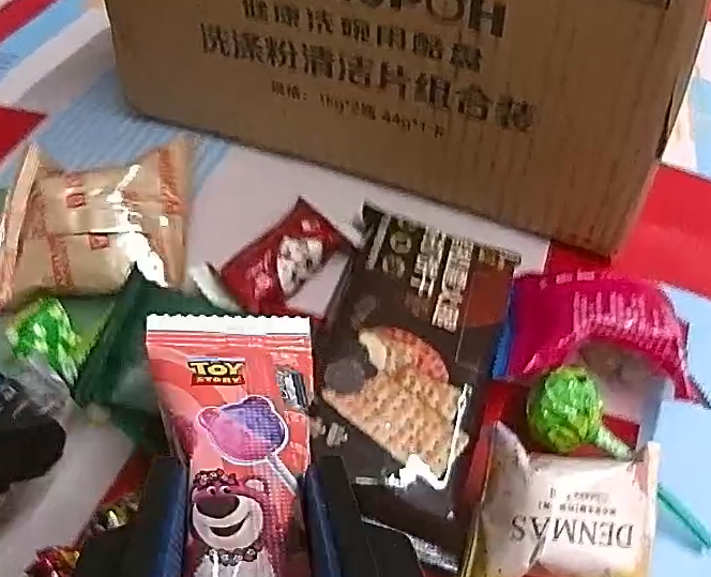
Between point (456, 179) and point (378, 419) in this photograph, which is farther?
point (456, 179)

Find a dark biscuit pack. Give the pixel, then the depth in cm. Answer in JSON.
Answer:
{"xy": [409, 354], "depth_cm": 20.0}

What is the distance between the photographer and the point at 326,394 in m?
0.185

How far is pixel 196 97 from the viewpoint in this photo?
0.277m

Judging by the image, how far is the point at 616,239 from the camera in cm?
24.1

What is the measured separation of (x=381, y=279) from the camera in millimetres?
217

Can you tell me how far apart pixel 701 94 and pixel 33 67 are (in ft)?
1.303

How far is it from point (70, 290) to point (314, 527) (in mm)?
151

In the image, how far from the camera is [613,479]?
0.536 feet

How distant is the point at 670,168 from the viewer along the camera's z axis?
0.971 feet

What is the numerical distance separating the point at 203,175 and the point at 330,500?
0.204 metres

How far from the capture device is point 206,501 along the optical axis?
0.366 ft

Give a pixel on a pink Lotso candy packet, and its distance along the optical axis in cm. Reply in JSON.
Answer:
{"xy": [243, 568], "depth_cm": 10.4}

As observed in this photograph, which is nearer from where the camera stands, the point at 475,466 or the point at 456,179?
the point at 475,466

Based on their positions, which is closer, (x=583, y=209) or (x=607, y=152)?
(x=607, y=152)

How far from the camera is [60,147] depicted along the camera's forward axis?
29.2 cm

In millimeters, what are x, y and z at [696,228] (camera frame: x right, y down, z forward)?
(156, -27, 270)

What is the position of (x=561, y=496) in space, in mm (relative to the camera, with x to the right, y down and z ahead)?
(55, 53, 160)

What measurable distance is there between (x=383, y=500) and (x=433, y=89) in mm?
139
